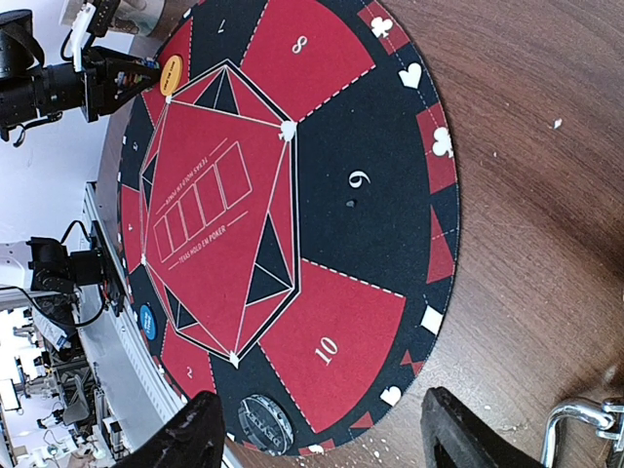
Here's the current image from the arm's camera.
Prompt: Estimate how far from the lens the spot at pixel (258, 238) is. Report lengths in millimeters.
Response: Roughly 247 mm.

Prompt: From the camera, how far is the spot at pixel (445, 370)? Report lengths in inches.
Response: Roughly 6.5 in.

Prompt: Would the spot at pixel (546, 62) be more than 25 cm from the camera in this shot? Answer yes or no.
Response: No.

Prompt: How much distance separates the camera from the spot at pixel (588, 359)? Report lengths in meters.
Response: Roughly 0.116 m.

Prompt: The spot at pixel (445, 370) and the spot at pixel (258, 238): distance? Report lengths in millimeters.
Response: Roughly 159 mm.

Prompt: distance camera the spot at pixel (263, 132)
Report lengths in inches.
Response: Roughly 9.3 in.

